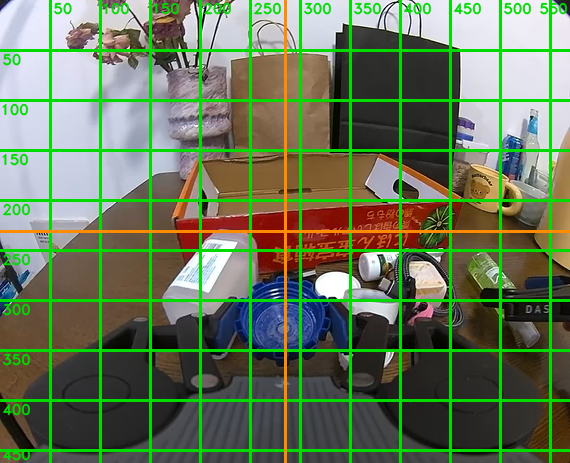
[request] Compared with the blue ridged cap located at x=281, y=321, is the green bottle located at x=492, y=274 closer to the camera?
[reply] no
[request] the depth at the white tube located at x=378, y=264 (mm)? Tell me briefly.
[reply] 243 millimeters from the camera.
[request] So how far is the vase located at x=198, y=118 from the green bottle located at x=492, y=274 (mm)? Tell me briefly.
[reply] 526 millimeters or so.
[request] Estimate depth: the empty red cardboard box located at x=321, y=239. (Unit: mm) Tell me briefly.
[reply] Around 259 millimeters.
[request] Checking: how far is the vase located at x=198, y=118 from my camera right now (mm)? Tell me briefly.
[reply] 455 millimeters or so.
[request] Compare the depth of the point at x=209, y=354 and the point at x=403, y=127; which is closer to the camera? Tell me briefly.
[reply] The point at x=209, y=354 is nearer.
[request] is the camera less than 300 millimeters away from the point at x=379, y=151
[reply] no
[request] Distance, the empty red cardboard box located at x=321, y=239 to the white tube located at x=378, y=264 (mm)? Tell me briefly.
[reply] Looks like 61 millimeters.
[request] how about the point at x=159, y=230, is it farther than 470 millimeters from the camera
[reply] no
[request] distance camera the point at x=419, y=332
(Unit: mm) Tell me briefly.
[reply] I'd say 84 millimeters.
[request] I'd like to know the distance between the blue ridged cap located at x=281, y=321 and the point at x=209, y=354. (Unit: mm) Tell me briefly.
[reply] Approximately 74 millimeters.
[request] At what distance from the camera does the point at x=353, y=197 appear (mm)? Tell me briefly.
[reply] That's 453 millimeters.
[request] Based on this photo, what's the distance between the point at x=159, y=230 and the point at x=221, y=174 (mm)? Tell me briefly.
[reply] About 145 millimeters apart.
